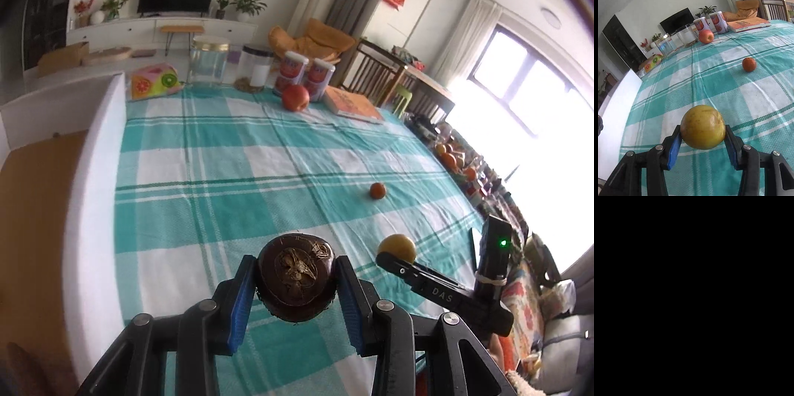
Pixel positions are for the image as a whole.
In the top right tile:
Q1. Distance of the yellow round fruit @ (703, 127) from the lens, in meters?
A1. approximately 0.086 m

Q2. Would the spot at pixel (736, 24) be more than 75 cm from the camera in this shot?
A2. nope

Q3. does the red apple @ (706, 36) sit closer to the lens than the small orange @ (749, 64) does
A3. nope

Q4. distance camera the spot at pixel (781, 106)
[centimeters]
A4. approximately 11.9 cm

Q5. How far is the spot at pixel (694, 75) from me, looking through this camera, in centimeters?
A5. approximately 27.8 cm

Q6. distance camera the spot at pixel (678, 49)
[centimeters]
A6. approximately 52.7 cm

